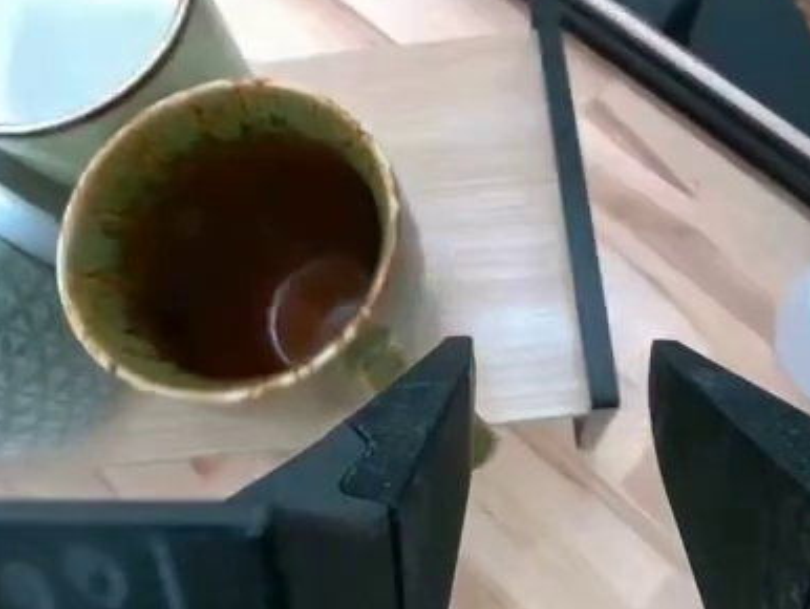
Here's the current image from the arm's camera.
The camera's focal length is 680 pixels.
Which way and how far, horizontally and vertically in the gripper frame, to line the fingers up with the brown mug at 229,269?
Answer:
It's 11.4 cm to the left and 4.3 cm down.
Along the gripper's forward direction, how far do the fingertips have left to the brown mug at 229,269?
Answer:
14.8 cm more.
